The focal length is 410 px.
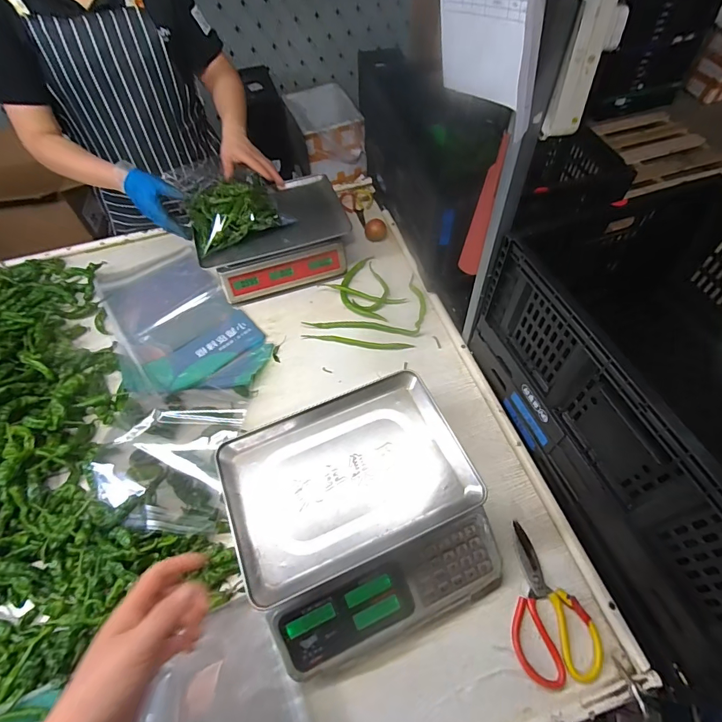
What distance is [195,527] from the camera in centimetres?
66.3

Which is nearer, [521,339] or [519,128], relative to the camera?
[519,128]

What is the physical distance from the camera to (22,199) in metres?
1.76

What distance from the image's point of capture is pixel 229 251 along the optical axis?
89.7cm

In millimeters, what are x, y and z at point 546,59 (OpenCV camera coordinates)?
(201, -326, 439)

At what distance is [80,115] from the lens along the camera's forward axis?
902 mm

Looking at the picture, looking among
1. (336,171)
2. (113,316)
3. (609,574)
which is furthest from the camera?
(336,171)

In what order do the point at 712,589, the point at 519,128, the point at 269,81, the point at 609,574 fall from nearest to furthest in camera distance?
the point at 519,128 < the point at 712,589 < the point at 609,574 < the point at 269,81

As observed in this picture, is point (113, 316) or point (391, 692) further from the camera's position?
point (113, 316)

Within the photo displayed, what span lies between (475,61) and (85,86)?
32.58 inches

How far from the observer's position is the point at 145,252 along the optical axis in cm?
110.4

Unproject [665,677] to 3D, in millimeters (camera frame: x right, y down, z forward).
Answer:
(400, 415, 538)

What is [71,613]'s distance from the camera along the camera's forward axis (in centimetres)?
62.9

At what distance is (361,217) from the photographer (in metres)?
1.14

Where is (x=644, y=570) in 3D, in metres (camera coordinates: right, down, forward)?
(0.380, 0.280, 0.549)

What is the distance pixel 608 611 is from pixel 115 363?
99.1 cm

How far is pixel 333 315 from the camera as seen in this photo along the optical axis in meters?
0.94

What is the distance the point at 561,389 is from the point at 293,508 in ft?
1.41

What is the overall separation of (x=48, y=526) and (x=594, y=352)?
87.2cm

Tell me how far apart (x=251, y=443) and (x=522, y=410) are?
0.46m

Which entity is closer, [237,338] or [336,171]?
[237,338]

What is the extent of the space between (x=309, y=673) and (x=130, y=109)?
1121 mm

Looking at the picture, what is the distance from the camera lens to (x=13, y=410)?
77.2 centimetres
